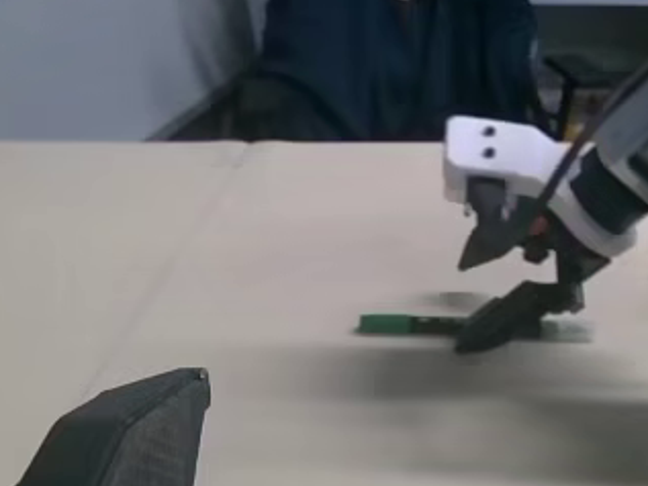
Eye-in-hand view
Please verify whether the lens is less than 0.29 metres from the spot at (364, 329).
no
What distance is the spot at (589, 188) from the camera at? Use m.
~0.394 metres
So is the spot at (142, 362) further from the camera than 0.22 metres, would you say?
yes
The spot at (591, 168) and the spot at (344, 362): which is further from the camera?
the spot at (344, 362)
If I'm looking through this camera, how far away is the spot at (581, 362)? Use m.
~0.445 metres
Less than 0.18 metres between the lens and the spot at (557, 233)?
no
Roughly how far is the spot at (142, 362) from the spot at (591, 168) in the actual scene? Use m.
~0.277 metres
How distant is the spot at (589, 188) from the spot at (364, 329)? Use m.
~0.163 metres
